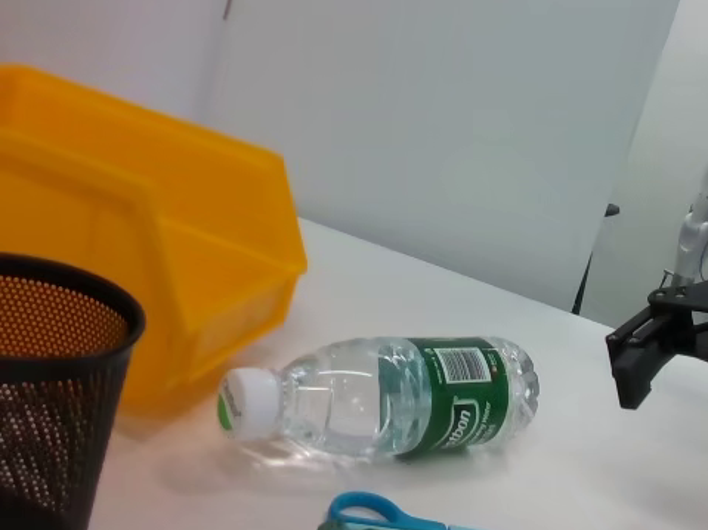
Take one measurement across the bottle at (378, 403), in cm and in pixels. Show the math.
Actual size ~ 5.8 cm
Opposite edges: (378, 338), (378, 456)
Size in pixels = 456 - 338 = 118 px
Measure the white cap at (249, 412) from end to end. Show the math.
Actual size ~ 3.2 cm
Opposite edges: (249, 368), (249, 439)
Size in pixels = 439 - 368 = 71 px
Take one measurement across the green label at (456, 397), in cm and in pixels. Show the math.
Actual size ~ 5.7 cm
Opposite edges: (456, 338), (456, 448)
Size in pixels = 448 - 338 = 110 px
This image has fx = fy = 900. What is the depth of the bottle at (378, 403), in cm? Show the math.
Depth = focal length * actual size / size in pixels = 900 * 5.8 / 118 = 44.2 cm
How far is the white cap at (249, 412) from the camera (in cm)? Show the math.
Depth = focal length * actual size / size in pixels = 900 * 3.2 / 71 = 40.6 cm
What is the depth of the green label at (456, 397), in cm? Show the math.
Depth = focal length * actual size / size in pixels = 900 * 5.7 / 110 = 46.6 cm
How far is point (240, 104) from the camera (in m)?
0.880
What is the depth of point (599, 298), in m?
2.648
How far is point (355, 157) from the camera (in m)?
0.874
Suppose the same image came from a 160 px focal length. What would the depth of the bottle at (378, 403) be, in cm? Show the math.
Depth = focal length * actual size / size in pixels = 160 * 5.8 / 118 = 7.9 cm
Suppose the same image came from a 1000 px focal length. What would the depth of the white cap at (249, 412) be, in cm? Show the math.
Depth = focal length * actual size / size in pixels = 1000 * 3.2 / 71 = 45.1 cm
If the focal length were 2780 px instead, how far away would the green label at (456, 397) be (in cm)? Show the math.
Depth = focal length * actual size / size in pixels = 2780 * 5.7 / 110 = 144.1 cm
